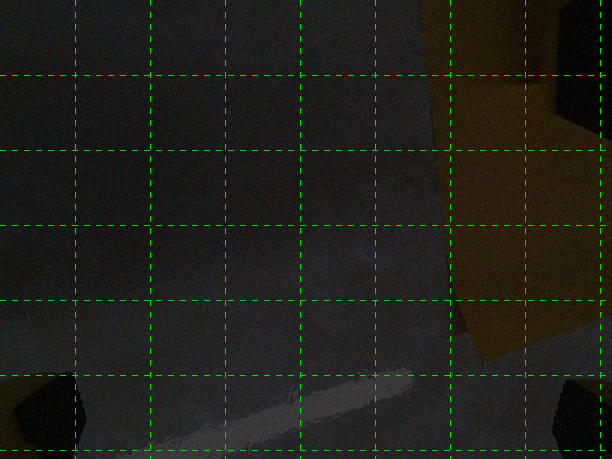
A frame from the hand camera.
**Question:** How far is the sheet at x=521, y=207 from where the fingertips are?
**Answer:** 5.8 inches

